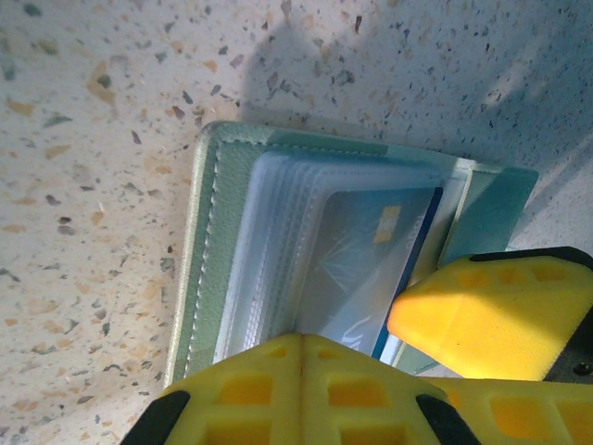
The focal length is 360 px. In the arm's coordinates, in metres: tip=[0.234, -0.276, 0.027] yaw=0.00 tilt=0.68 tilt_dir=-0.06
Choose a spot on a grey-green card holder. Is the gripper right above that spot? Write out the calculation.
Grey-green card holder: at (206, 251)
Going straight down, the gripper lands at: (265, 317)
Gap right in the image ≈ -0.016 m
Gap up in the image ≈ 0.032 m
Image right, in the arm's axes = (cos(yaw), sin(yaw)) = (cos(0.00), sin(0.00)) = (1.000, 0.000)
Image up, in the arm's axes = (-sin(yaw), cos(yaw)) = (0.000, 1.000)
Move = gap right × image right + gap up × image up = -0.016 × (1.000, 0.000) + 0.032 × (0.000, 1.000) = (-0.016, 0.032) m
Goal = tip + move = (0.234, -0.276) + (-0.016, 0.032) = (0.218, -0.244) m
Distance to move = √((-0.016)² + 0.032²) = 0.036 m
Lined up (within 0.02 m)? 0.036 ≥ 0.02, so no
